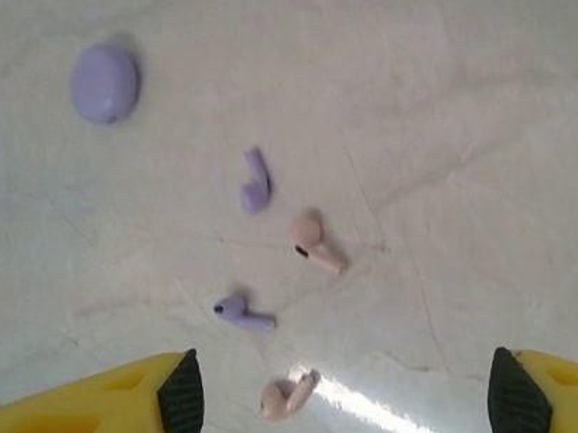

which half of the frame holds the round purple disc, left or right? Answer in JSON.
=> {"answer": "left"}
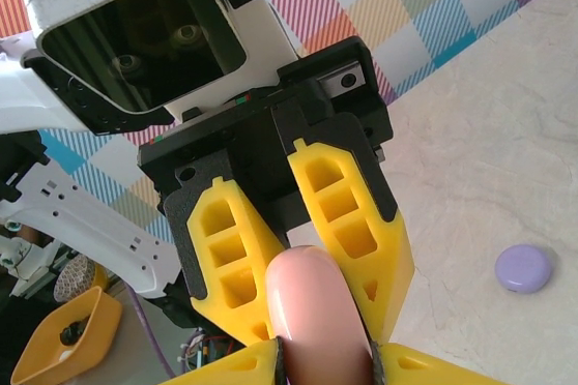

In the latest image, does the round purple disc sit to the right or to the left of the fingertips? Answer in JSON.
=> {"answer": "right"}
